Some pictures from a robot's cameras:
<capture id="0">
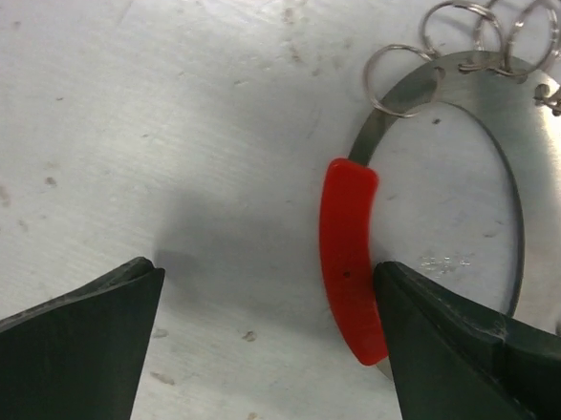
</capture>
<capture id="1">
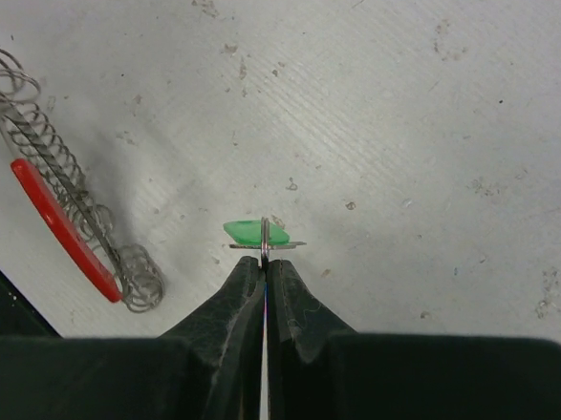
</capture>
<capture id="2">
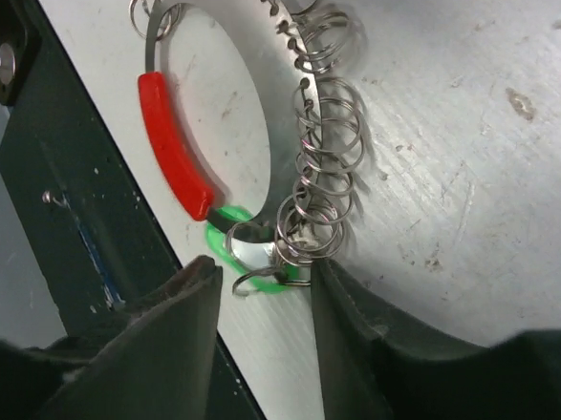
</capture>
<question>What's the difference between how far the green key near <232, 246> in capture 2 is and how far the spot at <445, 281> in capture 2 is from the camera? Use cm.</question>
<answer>4.9</answer>
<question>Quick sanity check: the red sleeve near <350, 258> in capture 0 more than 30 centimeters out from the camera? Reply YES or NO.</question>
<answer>NO.</answer>
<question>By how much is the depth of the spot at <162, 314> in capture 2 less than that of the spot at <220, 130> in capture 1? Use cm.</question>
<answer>17.3</answer>
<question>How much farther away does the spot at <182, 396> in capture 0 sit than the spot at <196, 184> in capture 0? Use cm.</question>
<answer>3.4</answer>
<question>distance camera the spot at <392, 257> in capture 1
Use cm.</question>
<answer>24.7</answer>
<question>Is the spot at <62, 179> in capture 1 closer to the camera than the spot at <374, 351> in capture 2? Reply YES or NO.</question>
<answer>NO.</answer>
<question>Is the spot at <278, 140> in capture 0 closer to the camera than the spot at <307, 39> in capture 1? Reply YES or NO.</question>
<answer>YES.</answer>
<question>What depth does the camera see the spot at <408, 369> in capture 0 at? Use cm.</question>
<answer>11.2</answer>
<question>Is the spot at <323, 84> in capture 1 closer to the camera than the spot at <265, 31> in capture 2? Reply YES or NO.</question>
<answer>NO.</answer>
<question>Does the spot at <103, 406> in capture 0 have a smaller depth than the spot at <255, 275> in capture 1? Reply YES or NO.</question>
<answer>YES.</answer>
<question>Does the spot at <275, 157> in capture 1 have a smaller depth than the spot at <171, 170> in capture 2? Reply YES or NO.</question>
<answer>NO.</answer>
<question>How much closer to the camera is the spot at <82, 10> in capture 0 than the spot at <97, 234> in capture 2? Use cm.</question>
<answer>13.3</answer>
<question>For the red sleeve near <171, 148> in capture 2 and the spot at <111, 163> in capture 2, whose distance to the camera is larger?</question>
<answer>spot at <111, 163> in capture 2</answer>
